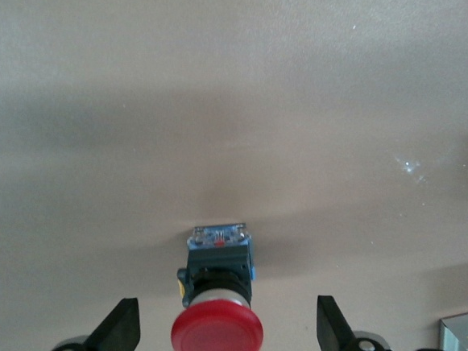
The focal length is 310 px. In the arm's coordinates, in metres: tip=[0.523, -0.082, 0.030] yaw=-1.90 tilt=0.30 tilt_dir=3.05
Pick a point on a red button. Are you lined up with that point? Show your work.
Red button: pixel (217, 335)
Spot straight below the gripper: (229, 305)
Error right in the image ≈ -0.004 m
Error up in the image ≈ 0.015 m (as if seen from straight overhead; perspective puts the point's pixel below the landing spot)
Image right, in the arm's axes = (cos(yaw), sin(yaw)) = (cos(-1.90), sin(-1.90)) = (-0.323, -0.946)
Image up, in the arm's axes = (-sin(yaw), cos(yaw)) = (0.946, -0.323)
Move = error right × image right + error up × image up = -0.004 × (-0.323, -0.946) + 0.015 × (0.946, -0.323) = (0.015, -0.001) m
Target = tip + move = (0.523, -0.082) + (0.015, -0.001) = (0.538, -0.083) m
Distance to move = √(0.015² + (-0.001)²) = 0.015 m
Lined up (within 0.02 m)? 0.015 < 0.02, so yes
